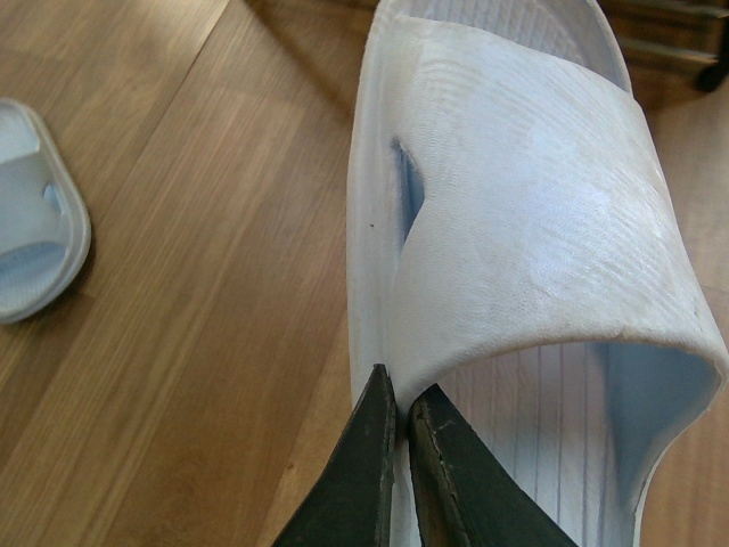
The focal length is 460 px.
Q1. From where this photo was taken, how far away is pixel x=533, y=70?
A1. Maybe 110 mm.

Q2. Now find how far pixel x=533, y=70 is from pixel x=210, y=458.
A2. Somewhere around 325 mm.

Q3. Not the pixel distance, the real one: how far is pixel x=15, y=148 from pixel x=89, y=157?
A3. Approximately 66 mm.

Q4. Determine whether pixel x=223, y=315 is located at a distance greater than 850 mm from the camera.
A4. no

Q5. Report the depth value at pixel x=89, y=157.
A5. Roughly 438 mm from the viewpoint.

